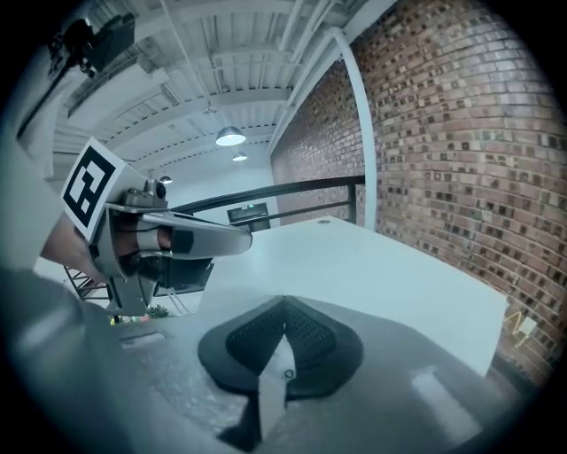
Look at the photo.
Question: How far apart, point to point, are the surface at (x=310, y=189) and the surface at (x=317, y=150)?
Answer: 1.25 meters

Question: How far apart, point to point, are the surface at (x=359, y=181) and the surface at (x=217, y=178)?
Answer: 5.38 meters

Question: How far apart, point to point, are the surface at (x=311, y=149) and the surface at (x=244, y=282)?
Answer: 2.33 meters

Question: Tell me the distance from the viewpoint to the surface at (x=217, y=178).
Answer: 4.96 meters

